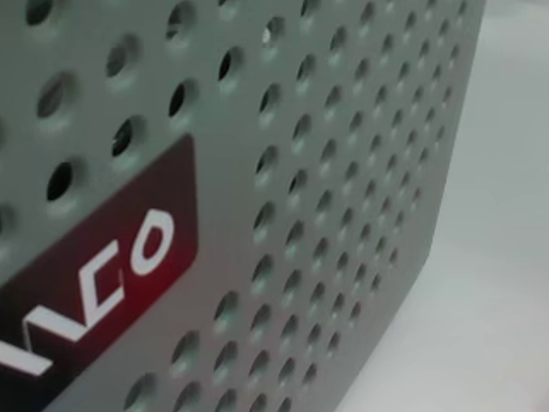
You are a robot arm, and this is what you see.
### Which has more distance from the camera: the smooth black label located at <24, 341> or the surface at <515, 211>?
[A] the smooth black label located at <24, 341> [B] the surface at <515, 211>
B

### the camera and the surface at <177, 4> less than 30 cm apart?
[A] Yes [B] No
A

### Along the viewing direction, how far away is the surface at <536, 38>?
[A] 183 cm [B] 394 cm [C] 40 cm [D] 85 cm
C

### Looking at this photo, what's the depth of the surface at <474, 272>?
[A] 29 cm [B] 57 cm
A

### What's the camera depth reading for the surface at <505, 163>?
[A] 126 cm [B] 33 cm [C] 81 cm [D] 52 cm
B

